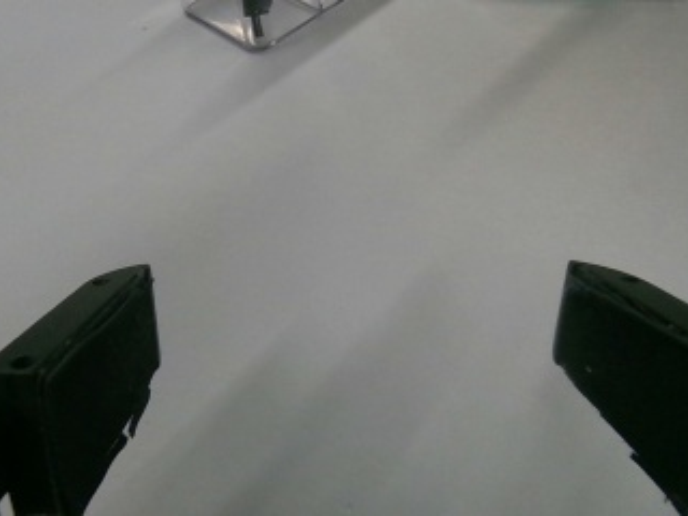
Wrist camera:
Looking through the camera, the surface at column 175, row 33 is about 22 centimetres away.
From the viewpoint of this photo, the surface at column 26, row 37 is 22 centimetres away.
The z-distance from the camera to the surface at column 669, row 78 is 21 centimetres.
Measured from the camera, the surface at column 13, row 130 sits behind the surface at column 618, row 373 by 10 centimetres.
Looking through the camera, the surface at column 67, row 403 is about 6 centimetres away.
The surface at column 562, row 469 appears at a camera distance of 12 centimetres.
